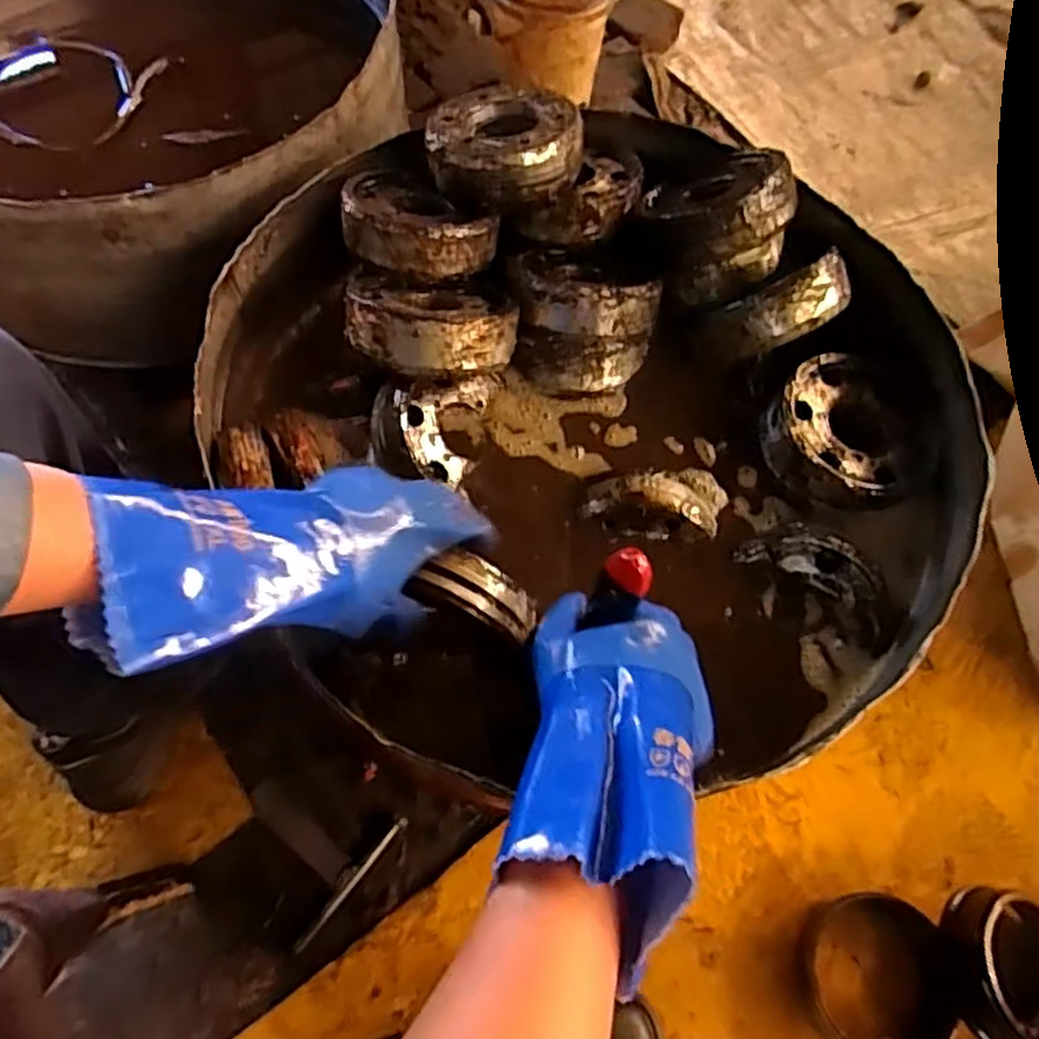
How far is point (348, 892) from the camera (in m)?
0.697
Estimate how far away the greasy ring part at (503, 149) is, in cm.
60.3
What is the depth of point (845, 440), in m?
0.557
